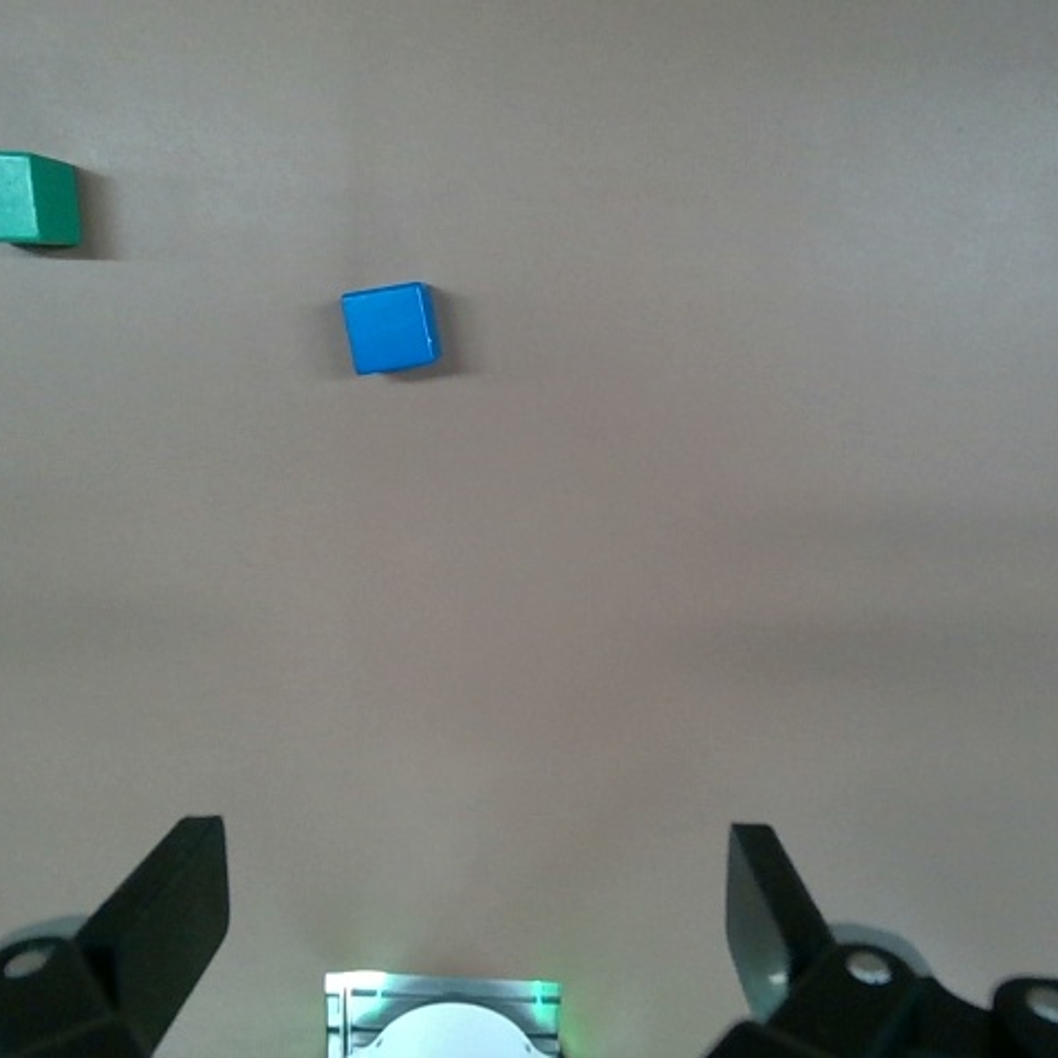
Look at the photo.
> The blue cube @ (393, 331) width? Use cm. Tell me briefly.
To fit around the blue cube @ (393, 331), the fingers should spread 5.3 cm.
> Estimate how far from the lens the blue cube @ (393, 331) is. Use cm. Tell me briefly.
The camera sees the blue cube @ (393, 331) at a depth of 52.1 cm.
